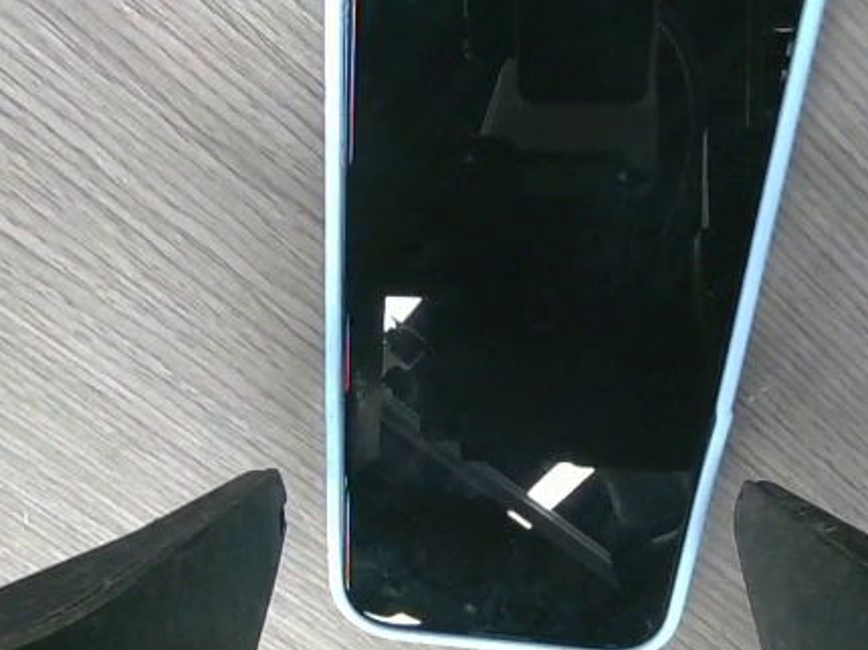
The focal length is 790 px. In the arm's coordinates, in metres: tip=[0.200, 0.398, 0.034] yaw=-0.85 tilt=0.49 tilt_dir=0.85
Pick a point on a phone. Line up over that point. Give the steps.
Phone: pixel (564, 97)
Going straight down, the gripper lands at: (509, 473)
Offset right in the image ≈ 0.008 m
Offset up in the image ≈ 0.070 m
Image right, in the arm's axes = (cos(yaw), sin(yaw)) = (cos(-0.85), sin(-0.85)) = (0.660, -0.751)
Image up, in the arm's axes = (-sin(yaw), cos(yaw)) = (0.751, 0.660)
Move = offset right × image right + offset up × image up = 0.008 × (0.660, -0.751) + 0.070 × (0.751, 0.660) = (0.058, 0.040) m
Target = tip + move = (0.200, 0.398) + (0.058, 0.040) = (0.258, 0.438) m
Distance to move = √(0.058² + 0.040²) = 0.070 m
Lined up already (within 0.02 m)? 0.070 ≥ 0.02, so no
